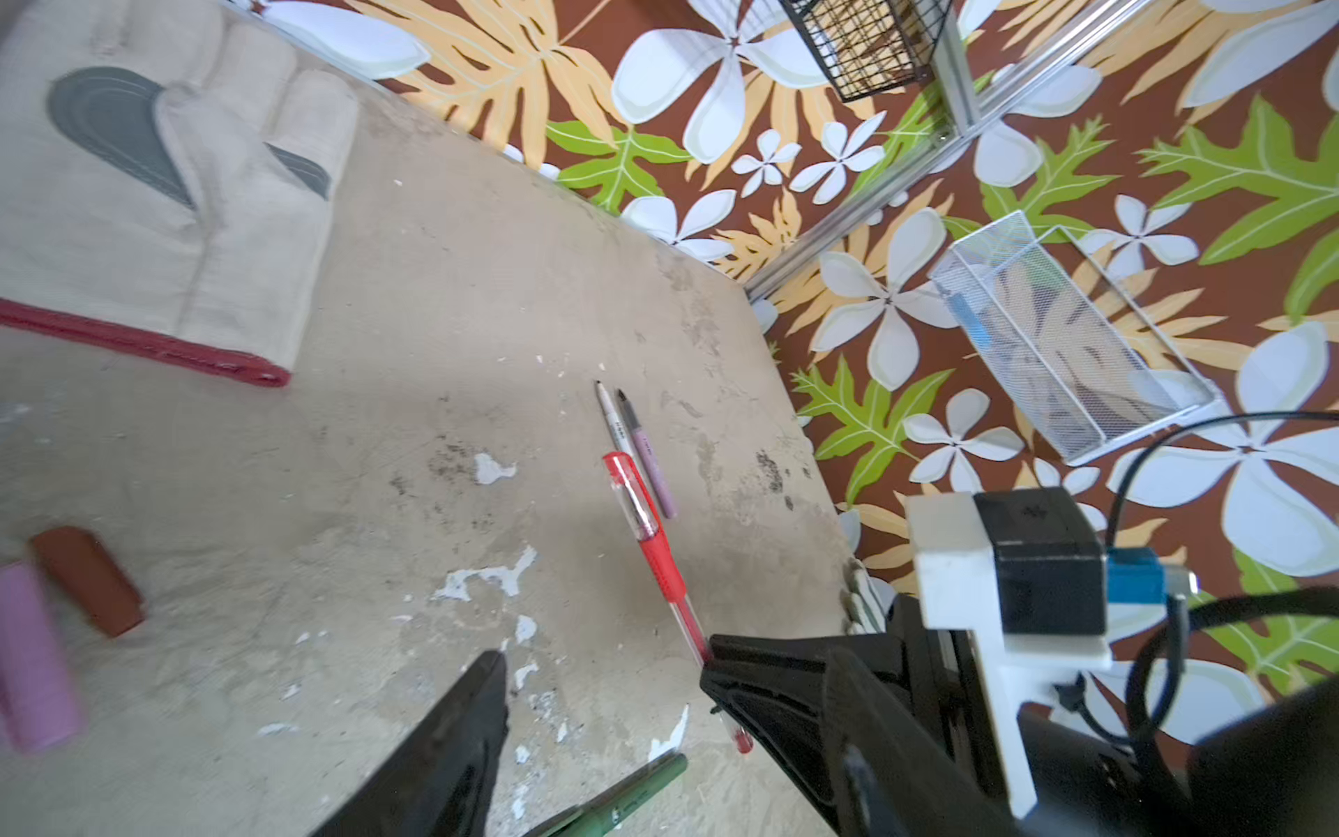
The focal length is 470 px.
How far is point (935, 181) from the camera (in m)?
0.724
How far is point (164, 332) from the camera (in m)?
0.214
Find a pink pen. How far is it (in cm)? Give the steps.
Position in the image: (634, 425)
Edge pixels: (620, 389), (673, 517)
Apparent size = √((673 − 620)² + (517 − 389)²) = 139 px
True size ≈ 12.1 cm
Depth = focal length × true size ÷ apparent size = 470 × 12.1 ÷ 139 = 40.9 cm
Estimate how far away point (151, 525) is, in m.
0.192
